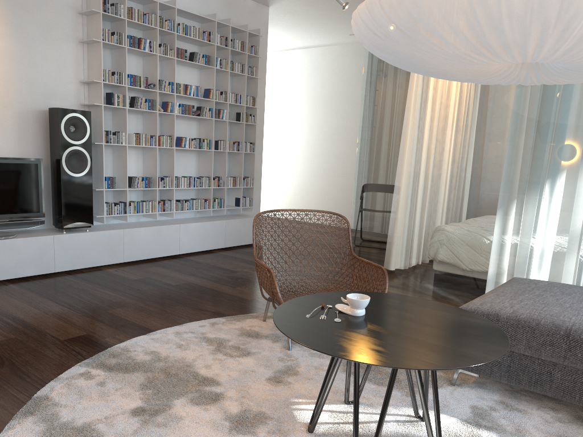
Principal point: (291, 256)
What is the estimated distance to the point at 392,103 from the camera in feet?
12.1

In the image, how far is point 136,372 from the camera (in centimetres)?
240

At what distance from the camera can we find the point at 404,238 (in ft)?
12.3

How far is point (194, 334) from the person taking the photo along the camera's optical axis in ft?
9.59

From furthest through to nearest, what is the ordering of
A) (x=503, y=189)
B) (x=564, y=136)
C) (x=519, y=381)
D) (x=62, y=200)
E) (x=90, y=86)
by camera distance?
(x=90, y=86) → (x=62, y=200) → (x=503, y=189) → (x=564, y=136) → (x=519, y=381)

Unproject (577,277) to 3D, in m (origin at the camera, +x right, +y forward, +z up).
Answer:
(1.75, 3.08, -0.13)

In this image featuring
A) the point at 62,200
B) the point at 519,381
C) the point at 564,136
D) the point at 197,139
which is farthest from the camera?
the point at 197,139

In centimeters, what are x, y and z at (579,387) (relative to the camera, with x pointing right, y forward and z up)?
(120, 210, -55)

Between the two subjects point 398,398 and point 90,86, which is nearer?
point 398,398

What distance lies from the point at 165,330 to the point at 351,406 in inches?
50.7

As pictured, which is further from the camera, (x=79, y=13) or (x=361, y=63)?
(x=361, y=63)

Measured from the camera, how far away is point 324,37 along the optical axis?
7343mm

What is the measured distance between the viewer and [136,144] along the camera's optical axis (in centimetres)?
467

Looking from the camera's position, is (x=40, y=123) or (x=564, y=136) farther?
(x=40, y=123)

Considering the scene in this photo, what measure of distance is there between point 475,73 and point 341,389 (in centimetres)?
152

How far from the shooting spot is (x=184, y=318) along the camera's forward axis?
10.6 feet

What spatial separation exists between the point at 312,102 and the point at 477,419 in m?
6.73

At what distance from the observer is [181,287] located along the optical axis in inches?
155

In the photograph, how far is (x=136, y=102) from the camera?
15.1 feet

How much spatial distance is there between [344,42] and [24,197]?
537cm

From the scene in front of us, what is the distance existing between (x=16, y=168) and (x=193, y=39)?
2170mm

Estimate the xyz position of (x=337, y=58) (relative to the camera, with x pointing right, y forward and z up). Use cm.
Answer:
(70, 768, 301)

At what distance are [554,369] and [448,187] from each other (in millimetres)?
1666
